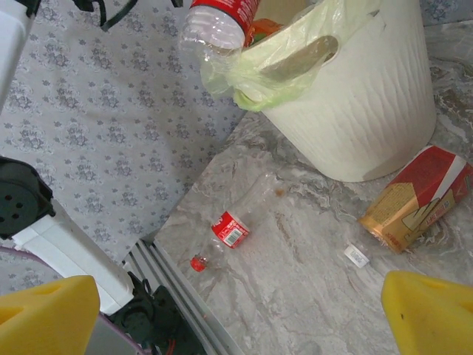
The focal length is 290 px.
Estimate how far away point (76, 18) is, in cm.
59.9
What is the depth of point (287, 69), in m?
0.297
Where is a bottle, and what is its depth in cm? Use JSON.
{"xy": [240, 220], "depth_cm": 54.2}
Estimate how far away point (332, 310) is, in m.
0.397
